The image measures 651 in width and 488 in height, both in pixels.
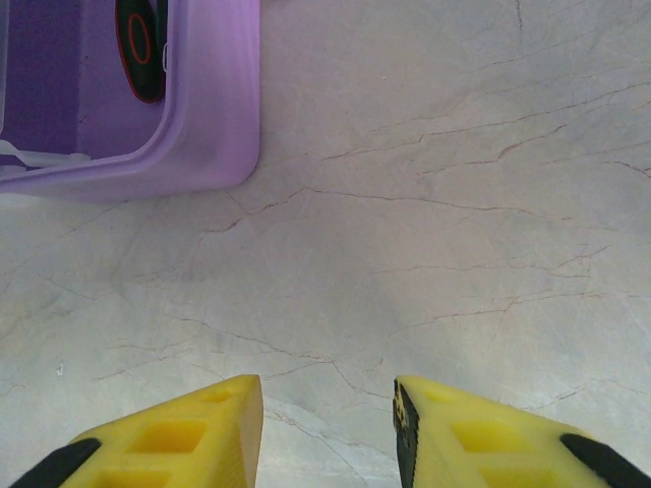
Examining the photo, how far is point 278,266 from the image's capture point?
8.05 inches

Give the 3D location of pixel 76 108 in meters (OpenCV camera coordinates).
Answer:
(-0.162, -0.091, 0.263)

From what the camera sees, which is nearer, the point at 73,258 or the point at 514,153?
the point at 514,153

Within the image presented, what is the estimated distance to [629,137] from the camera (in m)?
0.15

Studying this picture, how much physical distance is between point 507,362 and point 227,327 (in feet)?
0.45

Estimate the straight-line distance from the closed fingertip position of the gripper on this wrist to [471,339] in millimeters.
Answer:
97

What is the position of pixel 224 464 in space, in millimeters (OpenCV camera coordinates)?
(-15, 34, 62)

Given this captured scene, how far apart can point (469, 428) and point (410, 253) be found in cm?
11.5

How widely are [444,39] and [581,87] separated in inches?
2.42

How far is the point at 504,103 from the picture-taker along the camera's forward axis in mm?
170

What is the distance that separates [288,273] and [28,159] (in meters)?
0.13

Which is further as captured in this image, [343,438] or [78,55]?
[78,55]

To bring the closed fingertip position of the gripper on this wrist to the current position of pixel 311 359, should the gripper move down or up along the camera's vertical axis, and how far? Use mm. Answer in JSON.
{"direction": "down", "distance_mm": 20}

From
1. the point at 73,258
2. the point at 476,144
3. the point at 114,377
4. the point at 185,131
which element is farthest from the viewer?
the point at 73,258

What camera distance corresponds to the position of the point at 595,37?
15.8 centimetres

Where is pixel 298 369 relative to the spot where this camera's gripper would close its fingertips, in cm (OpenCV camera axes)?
(-1.2, 2.6, 10.3)

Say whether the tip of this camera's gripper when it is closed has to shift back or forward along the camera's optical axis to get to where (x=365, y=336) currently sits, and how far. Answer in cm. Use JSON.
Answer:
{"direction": "forward", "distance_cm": 9.2}

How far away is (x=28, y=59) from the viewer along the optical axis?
0.771 feet

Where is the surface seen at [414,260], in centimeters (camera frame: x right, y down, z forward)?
(4.2, 0.7, 17.9)

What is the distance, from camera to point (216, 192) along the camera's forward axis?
0.22 metres

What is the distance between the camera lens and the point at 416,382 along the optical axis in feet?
0.28

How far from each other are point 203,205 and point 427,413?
0.603ft

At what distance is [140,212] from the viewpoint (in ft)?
0.79

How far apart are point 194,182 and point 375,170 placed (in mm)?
88

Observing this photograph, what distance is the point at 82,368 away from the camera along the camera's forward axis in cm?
25.1

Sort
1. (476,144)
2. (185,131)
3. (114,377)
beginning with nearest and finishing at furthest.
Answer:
1. (185,131)
2. (476,144)
3. (114,377)

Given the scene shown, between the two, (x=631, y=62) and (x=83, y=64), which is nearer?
(x=631, y=62)
